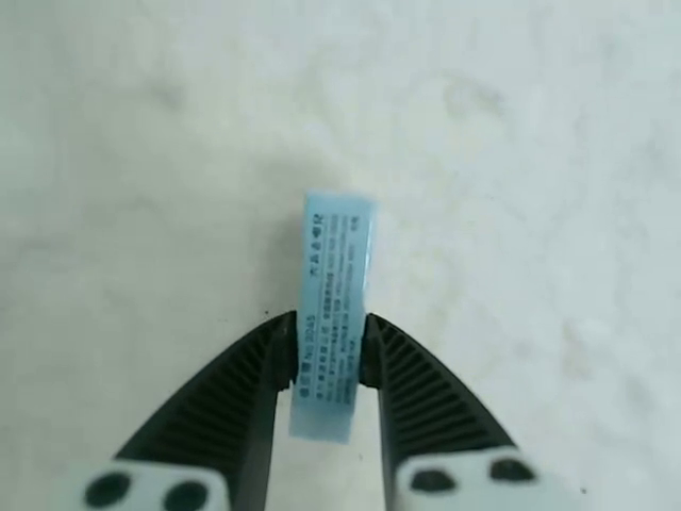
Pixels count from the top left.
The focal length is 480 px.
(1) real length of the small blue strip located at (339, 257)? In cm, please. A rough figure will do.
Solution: 7 centimetres
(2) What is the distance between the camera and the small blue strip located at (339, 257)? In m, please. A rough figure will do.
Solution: 0.12 metres
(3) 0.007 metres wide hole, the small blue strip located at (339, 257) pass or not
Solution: no
